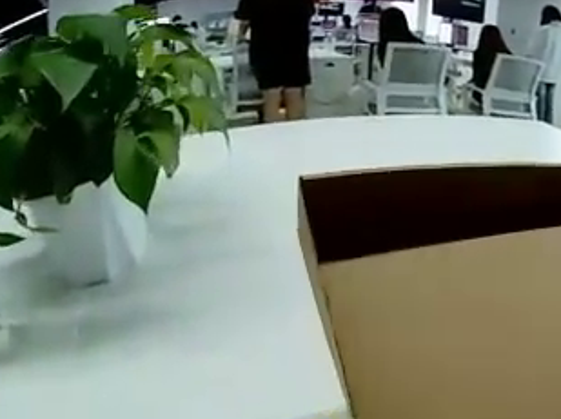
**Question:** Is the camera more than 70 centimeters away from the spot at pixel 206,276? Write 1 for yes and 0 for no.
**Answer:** 0

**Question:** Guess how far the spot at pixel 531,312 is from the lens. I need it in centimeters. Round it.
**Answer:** 17

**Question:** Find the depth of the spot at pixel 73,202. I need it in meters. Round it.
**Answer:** 0.36

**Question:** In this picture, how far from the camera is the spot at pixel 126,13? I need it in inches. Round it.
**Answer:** 12

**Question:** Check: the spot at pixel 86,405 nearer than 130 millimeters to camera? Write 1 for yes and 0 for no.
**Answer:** 0

